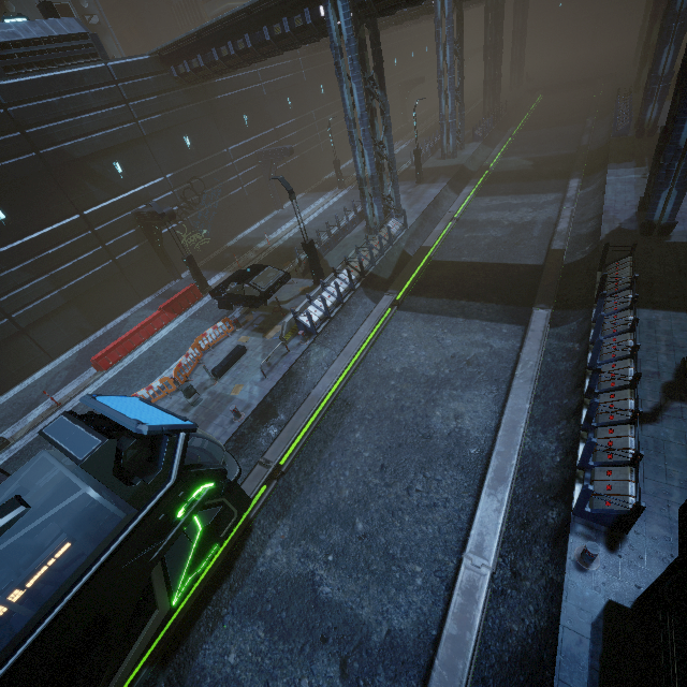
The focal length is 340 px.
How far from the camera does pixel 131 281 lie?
2239 cm

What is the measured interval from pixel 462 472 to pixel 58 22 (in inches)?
1132

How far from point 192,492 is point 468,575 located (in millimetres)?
6457

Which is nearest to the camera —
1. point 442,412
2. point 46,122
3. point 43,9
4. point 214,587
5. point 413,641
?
point 413,641

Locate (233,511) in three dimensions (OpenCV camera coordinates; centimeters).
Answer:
(-299, 457, 934)

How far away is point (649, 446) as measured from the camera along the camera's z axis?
28.1 feet

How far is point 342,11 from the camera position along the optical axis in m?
15.4

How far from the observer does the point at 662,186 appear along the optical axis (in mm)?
13883

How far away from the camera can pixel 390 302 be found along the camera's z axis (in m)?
16.7

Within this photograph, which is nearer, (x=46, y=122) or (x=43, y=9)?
(x=46, y=122)

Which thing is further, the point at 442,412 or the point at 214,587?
the point at 442,412

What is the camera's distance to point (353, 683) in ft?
24.2

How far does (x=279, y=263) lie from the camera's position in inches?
882

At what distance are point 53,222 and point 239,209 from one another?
13.0m

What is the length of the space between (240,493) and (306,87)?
36682mm

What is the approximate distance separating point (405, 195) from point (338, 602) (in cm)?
2581

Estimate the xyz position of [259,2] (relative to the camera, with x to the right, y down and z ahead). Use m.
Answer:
(-4.20, -17.01, 17.14)

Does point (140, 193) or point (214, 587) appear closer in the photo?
point (214, 587)

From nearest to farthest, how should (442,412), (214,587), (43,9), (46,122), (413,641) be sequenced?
(413,641), (214,587), (442,412), (46,122), (43,9)

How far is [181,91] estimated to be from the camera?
22.9m

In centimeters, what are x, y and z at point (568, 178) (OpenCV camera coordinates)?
(1604, -1175, 2450)

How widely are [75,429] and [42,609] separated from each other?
9.39ft

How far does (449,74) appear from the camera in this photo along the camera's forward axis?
27.0 m
